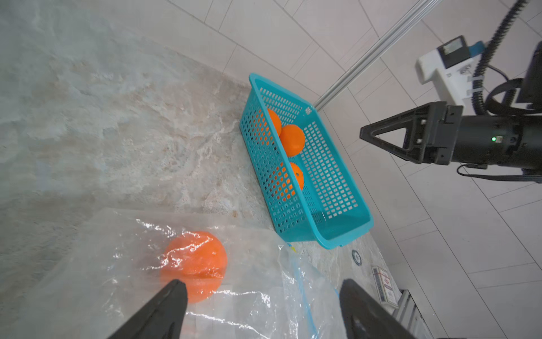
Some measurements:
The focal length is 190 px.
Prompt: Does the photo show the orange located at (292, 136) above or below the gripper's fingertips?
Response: above

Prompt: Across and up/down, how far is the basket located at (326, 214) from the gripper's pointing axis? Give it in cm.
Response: right: 17.0 cm; down: 22.3 cm

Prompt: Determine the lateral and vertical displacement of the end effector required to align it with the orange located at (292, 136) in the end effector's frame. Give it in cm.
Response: right: 7.2 cm; down: 3.4 cm

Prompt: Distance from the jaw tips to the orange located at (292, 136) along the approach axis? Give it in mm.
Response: ~388 mm

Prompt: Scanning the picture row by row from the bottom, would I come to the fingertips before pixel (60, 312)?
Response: no

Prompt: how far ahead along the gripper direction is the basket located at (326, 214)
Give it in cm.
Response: ~34.8 cm

